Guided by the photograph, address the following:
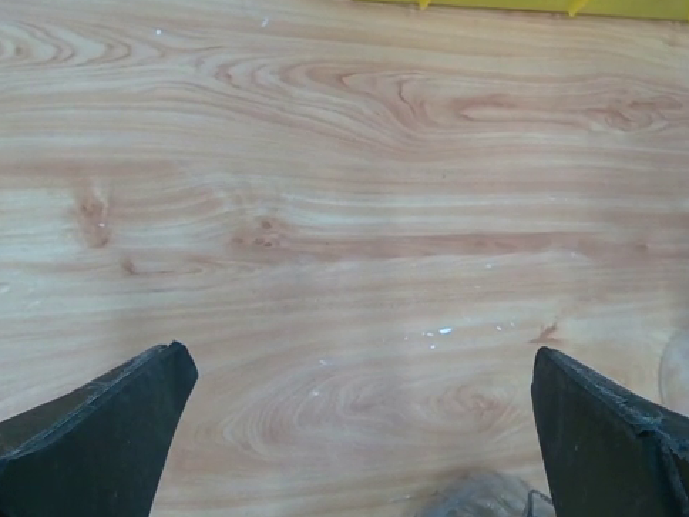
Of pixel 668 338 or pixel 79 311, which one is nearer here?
pixel 79 311

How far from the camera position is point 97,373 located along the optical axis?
12.17 inches

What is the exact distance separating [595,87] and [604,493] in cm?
42.1

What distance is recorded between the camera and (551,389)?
0.132 meters

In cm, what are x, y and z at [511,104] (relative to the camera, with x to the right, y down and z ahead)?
(11.7, -10.7, 43.2)

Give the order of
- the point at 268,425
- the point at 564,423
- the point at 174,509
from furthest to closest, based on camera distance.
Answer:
the point at 268,425 > the point at 174,509 > the point at 564,423

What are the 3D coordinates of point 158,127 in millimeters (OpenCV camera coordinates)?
(-103, -73, 349)

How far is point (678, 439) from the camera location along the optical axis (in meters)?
0.088

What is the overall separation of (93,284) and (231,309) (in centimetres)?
7.2

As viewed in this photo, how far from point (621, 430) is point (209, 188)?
0.288 m

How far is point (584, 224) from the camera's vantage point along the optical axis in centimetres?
42.9

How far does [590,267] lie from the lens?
0.422m

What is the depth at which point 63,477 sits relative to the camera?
0.089m

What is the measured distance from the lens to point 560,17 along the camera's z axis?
1.529 ft

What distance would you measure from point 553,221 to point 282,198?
0.189m

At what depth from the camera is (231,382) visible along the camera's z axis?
0.329 metres

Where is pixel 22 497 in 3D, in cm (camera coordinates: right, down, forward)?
(-4.1, 3.1, 7.8)

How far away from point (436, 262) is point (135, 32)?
0.221 meters

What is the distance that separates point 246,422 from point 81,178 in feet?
0.511

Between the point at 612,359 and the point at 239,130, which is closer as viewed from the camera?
the point at 239,130

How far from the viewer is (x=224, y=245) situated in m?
0.345

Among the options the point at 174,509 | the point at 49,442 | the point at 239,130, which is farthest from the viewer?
the point at 239,130
